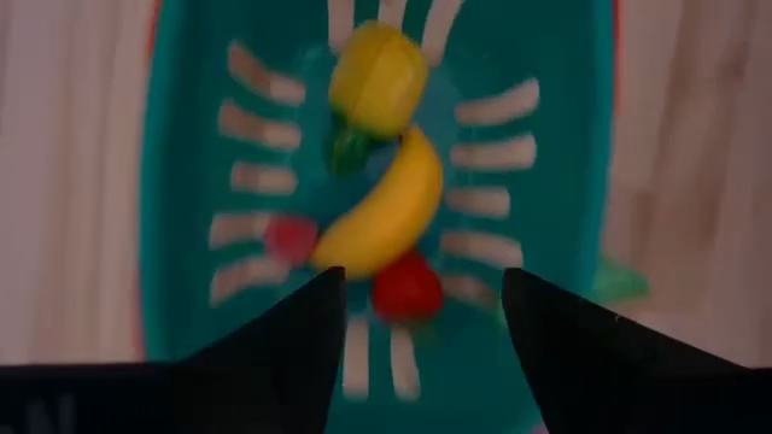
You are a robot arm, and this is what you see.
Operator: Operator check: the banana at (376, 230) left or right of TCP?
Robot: left
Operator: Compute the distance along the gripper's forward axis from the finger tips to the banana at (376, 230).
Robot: 75 mm
